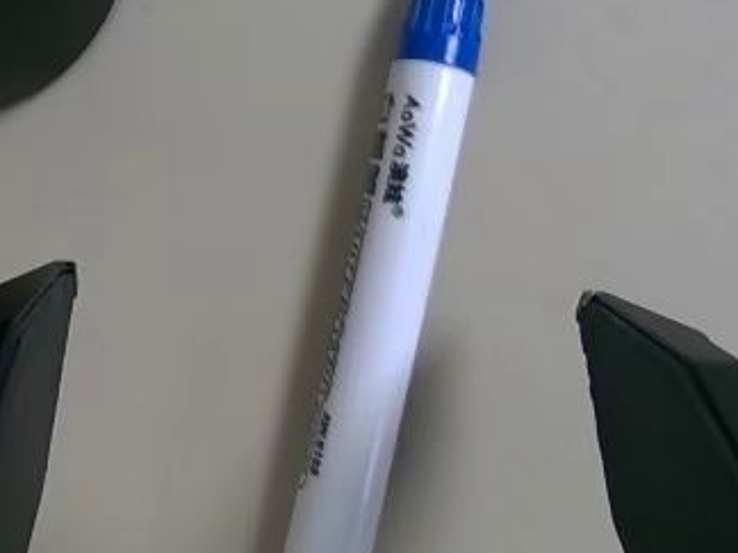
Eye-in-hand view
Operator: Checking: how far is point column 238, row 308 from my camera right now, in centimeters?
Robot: Depth: 15.5 cm.
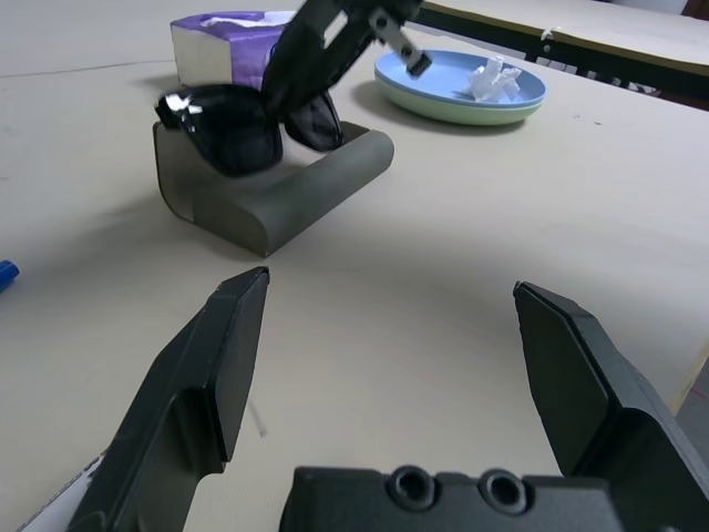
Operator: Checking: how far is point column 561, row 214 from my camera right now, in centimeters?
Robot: Depth: 32.6 cm.
